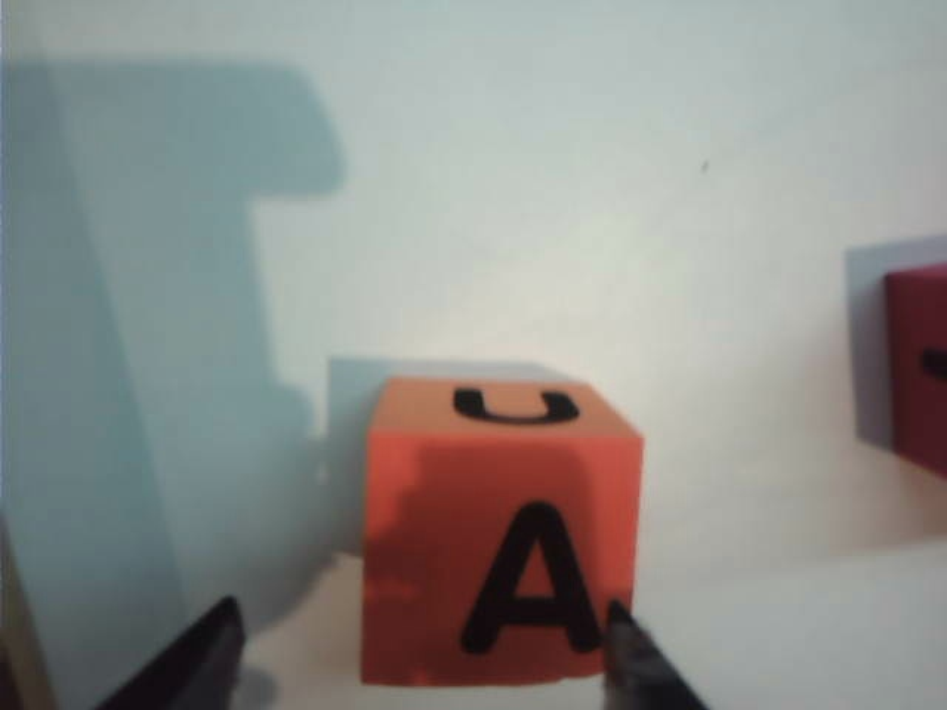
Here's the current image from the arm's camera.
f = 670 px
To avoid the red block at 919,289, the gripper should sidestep left.
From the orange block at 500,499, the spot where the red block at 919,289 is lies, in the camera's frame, 103 mm to the right, 43 mm up and 41 mm forward.
